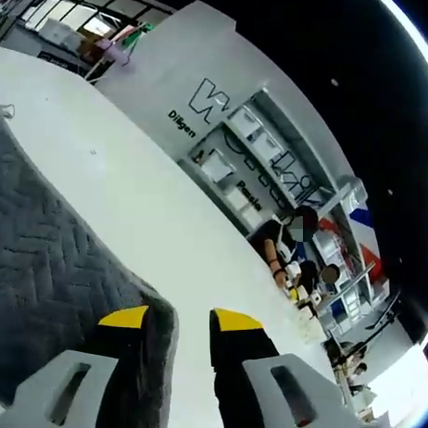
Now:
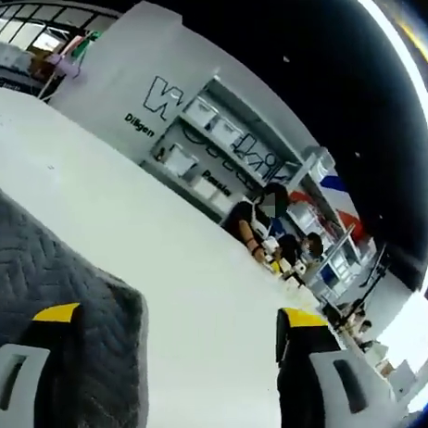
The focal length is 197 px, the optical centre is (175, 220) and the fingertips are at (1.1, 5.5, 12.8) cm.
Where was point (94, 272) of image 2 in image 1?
[128, 277]
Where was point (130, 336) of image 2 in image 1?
[157, 353]
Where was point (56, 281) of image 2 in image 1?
[87, 282]
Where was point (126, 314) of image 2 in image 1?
[155, 328]
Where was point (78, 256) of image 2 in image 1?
[113, 257]
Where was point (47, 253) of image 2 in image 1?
[80, 248]
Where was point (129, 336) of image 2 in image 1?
[156, 353]
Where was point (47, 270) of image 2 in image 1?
[78, 269]
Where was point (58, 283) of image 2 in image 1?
[89, 285]
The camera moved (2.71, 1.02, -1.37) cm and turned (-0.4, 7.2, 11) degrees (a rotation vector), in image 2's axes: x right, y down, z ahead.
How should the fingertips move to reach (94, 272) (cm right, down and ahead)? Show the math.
Same point in image 1: (128, 277)
Lens distortion: too large to triangulate
Depth ~ 18.1 cm
Right of the camera ~ -8.2 cm
Down from the camera ~ 5.3 cm
Offset = (right, down, depth) - fingertips = (-8.2, 5.3, 18.1) - (1.1, 5.5, 12.8) = (-9.3, -0.2, 5.3) cm
Between the fingers? no
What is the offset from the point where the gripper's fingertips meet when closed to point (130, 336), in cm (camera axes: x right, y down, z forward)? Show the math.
Same point in image 1: (157, 353)
Lens distortion: too large to triangulate
Depth ~ 14.0 cm
Right of the camera ~ -3.8 cm
Down from the camera ~ 9.8 cm
Offset = (right, down, depth) - fingertips = (-3.8, 9.8, 14.0) - (1.1, 5.5, 12.8) = (-4.9, 4.3, 1.2) cm
Between the fingers? no
